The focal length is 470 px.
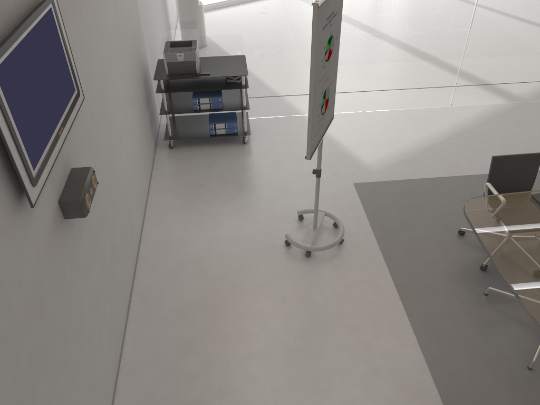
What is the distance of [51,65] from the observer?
2.24 metres

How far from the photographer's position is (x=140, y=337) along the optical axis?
11.1 ft

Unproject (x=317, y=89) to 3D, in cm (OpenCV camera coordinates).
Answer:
(31, -74, 307)

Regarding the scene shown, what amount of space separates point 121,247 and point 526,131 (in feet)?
15.9

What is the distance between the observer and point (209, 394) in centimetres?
304

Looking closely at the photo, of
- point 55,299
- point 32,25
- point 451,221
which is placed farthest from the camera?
point 451,221

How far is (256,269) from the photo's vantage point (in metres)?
3.90

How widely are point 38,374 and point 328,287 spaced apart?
7.47 feet

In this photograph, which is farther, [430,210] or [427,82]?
[427,82]

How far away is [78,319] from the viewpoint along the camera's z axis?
251 cm

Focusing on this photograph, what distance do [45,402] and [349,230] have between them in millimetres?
2864

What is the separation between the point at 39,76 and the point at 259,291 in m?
2.27

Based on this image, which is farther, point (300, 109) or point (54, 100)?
point (300, 109)

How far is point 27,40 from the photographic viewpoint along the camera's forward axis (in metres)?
1.98

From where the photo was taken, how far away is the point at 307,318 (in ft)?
11.5

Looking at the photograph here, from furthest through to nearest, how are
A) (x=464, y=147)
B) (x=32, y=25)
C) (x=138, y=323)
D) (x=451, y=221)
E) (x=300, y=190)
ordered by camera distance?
(x=464, y=147) → (x=300, y=190) → (x=451, y=221) → (x=138, y=323) → (x=32, y=25)

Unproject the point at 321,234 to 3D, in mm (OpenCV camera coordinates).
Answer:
(469, 293, 4218)

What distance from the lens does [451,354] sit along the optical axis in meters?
3.24

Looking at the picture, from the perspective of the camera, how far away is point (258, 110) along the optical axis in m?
5.87

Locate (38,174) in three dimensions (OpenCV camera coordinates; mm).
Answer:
(-984, -120, 1985)

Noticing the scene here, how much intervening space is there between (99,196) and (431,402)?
2515 millimetres

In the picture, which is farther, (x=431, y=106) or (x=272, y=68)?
(x=431, y=106)

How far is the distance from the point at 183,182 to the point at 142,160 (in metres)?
0.51
